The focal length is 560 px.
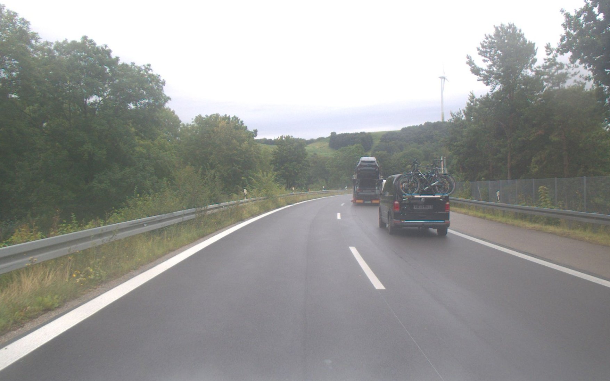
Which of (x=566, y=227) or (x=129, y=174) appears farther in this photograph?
(x=129, y=174)

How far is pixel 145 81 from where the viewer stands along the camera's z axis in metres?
40.3

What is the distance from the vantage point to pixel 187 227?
15164 millimetres

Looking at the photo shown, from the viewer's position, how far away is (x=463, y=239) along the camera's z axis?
16.2m

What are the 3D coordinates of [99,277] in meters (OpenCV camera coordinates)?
(-3.09, 1.25, 8.48)

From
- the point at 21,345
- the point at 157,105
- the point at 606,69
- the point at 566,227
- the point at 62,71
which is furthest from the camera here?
the point at 157,105

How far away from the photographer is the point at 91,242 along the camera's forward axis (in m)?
9.40

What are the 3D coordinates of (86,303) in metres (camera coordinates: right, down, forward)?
(-2.69, 1.33, 6.97)

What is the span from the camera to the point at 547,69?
34.9 meters

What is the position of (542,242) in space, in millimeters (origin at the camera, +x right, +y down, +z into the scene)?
(6645, 1399, 15644)

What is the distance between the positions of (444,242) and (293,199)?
100 feet

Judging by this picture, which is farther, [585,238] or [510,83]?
[510,83]

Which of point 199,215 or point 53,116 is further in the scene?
point 53,116

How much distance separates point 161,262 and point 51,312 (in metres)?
4.29

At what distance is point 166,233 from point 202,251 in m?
1.78

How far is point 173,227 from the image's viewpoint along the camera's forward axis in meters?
14.6

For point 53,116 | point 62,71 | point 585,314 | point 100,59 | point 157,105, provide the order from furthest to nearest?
1. point 53,116
2. point 157,105
3. point 100,59
4. point 62,71
5. point 585,314

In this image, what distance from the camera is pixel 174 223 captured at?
50.1ft

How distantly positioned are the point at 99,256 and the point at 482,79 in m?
35.4

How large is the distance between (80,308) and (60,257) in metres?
2.07

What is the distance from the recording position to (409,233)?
1673 cm

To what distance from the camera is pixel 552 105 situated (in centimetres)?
3446

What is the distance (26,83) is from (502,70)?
96.5ft
